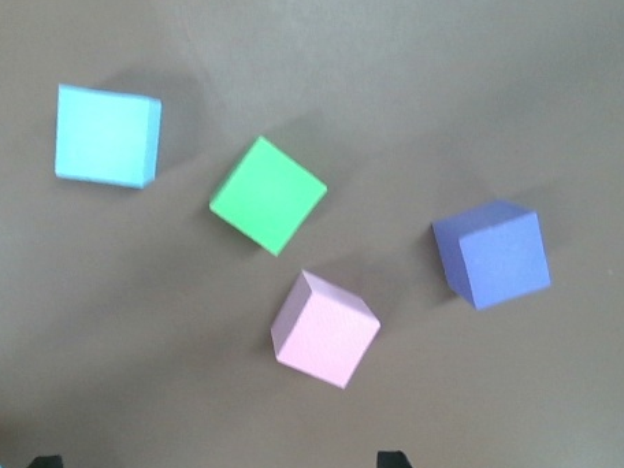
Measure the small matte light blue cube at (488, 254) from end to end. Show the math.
Physical size ≈ 7.6 cm
Edge pixels: (445, 269), (541, 237)
Apparent size = √((541 - 445)² + (269 - 237)²) = 101 px
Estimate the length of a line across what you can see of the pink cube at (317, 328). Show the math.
Physical size ≈ 7.9 cm
Edge pixels: (280, 309), (364, 352)
Apparent size = √((364 - 280)² + (352 - 309)²) = 94 px
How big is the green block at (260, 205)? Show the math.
Physical size ≈ 6.2 cm
Edge pixels: (241, 231), (294, 161)
Apparent size = √((294 - 241)² + (231 - 161)²) = 88 px
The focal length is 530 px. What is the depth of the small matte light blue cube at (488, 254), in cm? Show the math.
Depth = focal length · physical size / apparent size = 530 · 7.6 / 101 = 39.9 cm
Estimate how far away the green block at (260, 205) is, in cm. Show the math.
Depth = focal length · physical size / apparent size = 530 · 6.2 / 88 = 37.3 cm
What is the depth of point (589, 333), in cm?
47.6
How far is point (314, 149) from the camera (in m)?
0.425
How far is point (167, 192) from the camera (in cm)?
43.2
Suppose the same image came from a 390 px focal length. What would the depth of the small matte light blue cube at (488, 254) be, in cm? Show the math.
Depth = focal length · physical size / apparent size = 390 · 7.6 / 101 = 29.3 cm
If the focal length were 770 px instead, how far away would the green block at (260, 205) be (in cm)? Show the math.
Depth = focal length · physical size / apparent size = 770 · 6.2 / 88 = 54.2 cm
